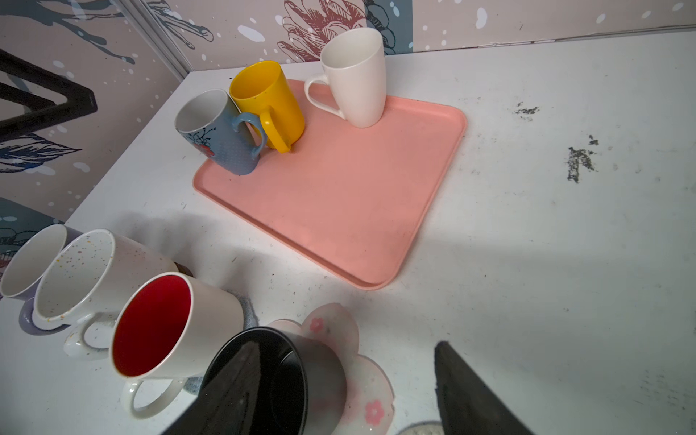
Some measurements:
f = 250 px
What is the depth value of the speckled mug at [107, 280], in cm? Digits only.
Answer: 23.7
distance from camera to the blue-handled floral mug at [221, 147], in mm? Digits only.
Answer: 341
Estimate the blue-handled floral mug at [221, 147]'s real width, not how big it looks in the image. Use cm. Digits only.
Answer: 7.3
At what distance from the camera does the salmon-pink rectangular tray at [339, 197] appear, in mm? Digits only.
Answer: 335
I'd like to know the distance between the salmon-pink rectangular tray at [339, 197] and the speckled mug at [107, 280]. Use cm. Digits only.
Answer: 25.6
